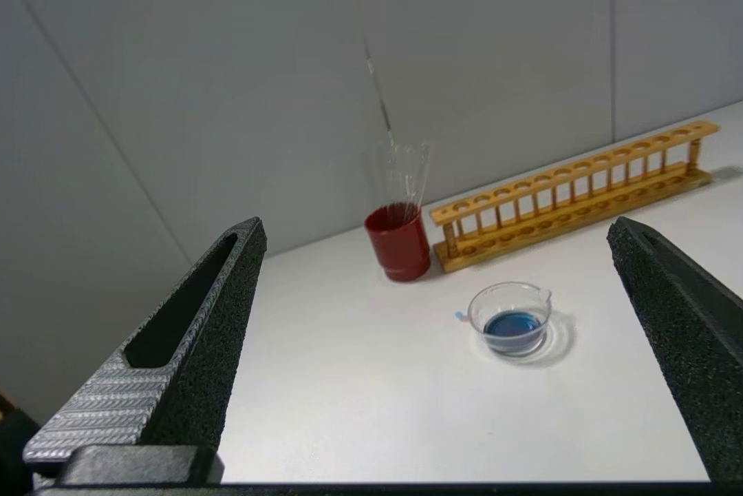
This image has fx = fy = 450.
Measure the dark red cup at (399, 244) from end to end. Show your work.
Actual span ~ 11.0 cm
Edge pixels: (388, 205), (410, 279)
Apparent span = sqrt((410 - 388)**2 + (279 - 205)**2) = 77 px
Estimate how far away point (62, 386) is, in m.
0.882
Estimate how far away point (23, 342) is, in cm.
81.5
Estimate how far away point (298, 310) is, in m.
0.636
